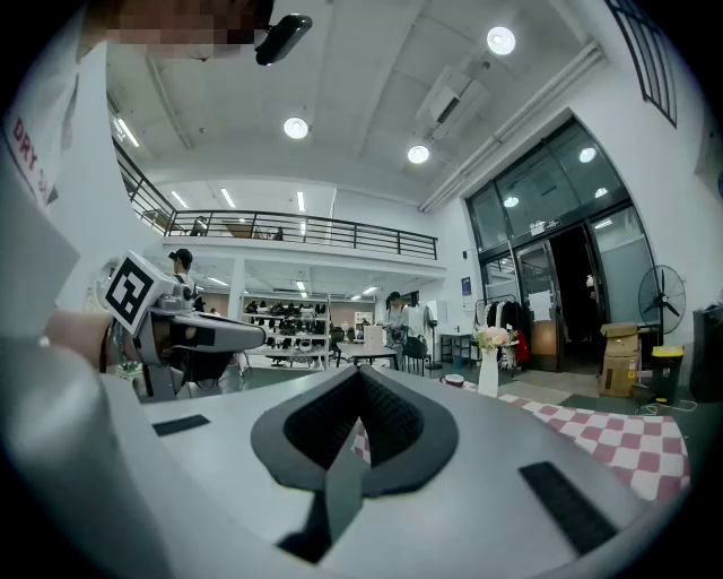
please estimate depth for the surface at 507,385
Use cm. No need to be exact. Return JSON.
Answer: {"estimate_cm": 194}
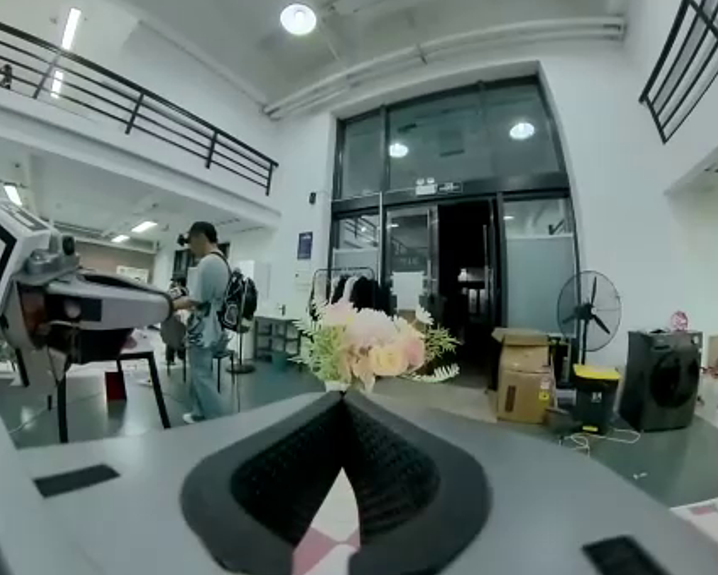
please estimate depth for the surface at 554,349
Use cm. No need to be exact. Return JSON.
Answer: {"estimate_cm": 259}
